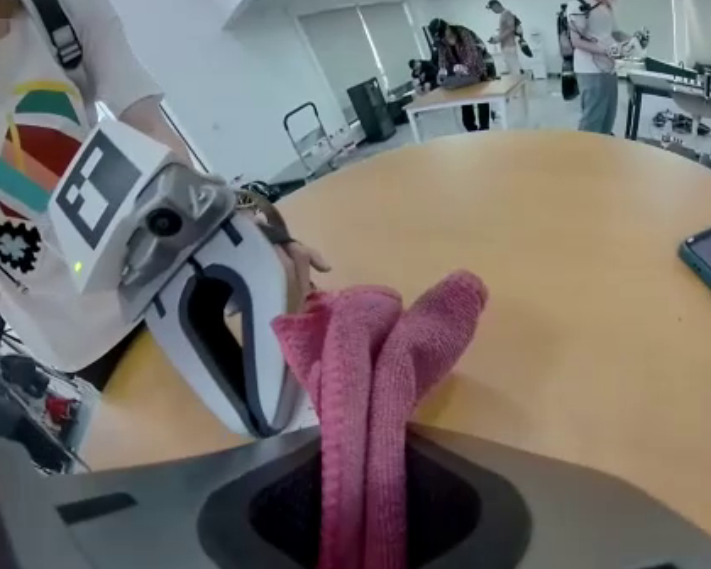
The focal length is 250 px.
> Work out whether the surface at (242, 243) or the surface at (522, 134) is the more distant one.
surface at (522, 134)
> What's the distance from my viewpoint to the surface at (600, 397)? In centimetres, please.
9.5
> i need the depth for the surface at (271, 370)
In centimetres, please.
11.9
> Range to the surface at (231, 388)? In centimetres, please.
12.3
